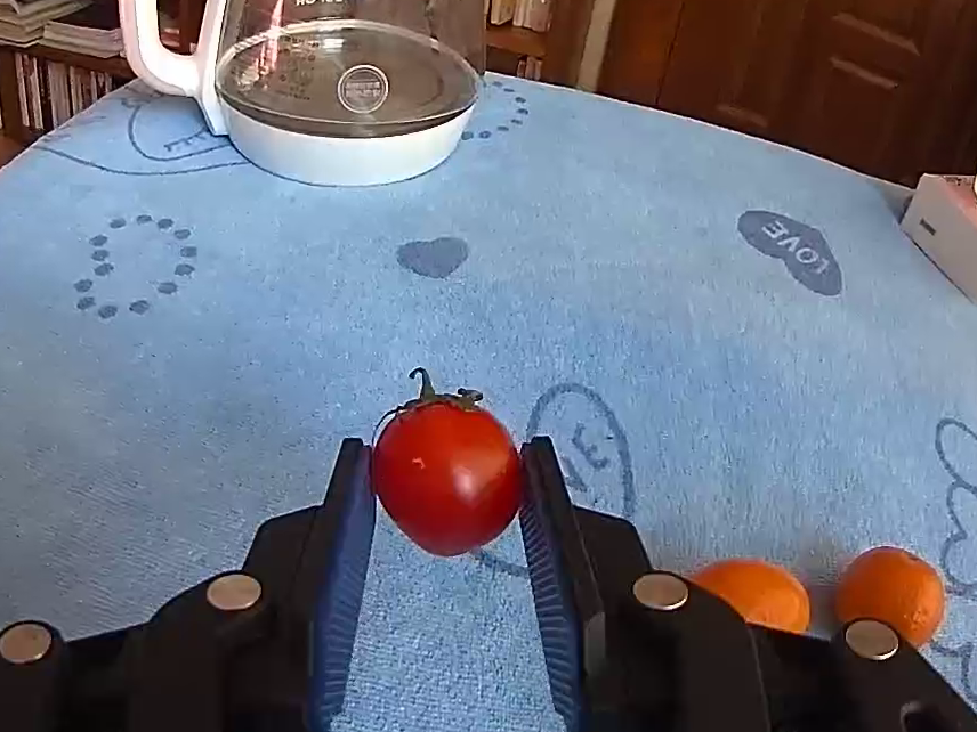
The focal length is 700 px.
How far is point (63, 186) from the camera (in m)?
0.305
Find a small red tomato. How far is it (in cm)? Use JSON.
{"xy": [443, 461], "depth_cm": 11.0}
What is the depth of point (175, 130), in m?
0.367
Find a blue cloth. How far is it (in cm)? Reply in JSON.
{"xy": [126, 357], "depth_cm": 23.5}
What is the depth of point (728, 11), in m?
1.201
